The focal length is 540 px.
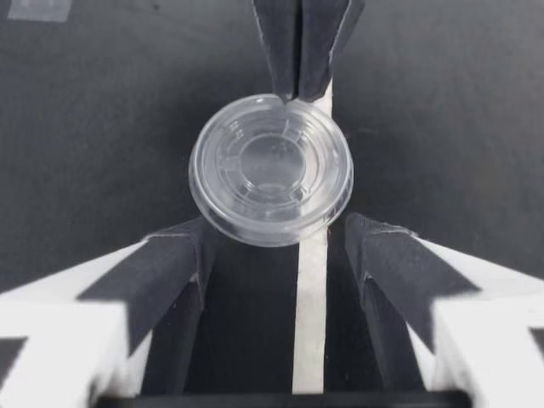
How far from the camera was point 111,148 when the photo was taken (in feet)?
0.622

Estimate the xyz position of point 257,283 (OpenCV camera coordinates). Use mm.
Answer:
(-10, 26, 171)

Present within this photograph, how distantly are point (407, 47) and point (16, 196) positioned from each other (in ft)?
0.504

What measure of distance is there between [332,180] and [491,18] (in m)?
0.122

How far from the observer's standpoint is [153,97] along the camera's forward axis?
0.199 meters

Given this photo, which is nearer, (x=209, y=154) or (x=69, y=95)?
(x=209, y=154)

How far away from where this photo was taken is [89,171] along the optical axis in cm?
18.5

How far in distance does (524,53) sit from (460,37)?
0.026 m

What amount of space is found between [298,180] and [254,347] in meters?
0.053

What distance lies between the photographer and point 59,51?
8.12 inches

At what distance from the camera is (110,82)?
20.1 cm

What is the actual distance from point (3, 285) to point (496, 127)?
176 mm

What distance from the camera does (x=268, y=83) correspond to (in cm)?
20.4

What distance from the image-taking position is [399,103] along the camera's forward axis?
20.3 cm

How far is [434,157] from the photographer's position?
0.193 metres

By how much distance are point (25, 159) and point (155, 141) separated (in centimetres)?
4.5

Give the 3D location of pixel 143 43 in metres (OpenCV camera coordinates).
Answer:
(-0.056, -0.061, 0.209)

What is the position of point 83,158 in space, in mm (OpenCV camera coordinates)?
(-71, -15, 187)

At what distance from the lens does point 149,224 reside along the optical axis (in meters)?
0.178

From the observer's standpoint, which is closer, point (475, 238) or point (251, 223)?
point (251, 223)

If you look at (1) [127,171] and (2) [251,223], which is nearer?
(2) [251,223]
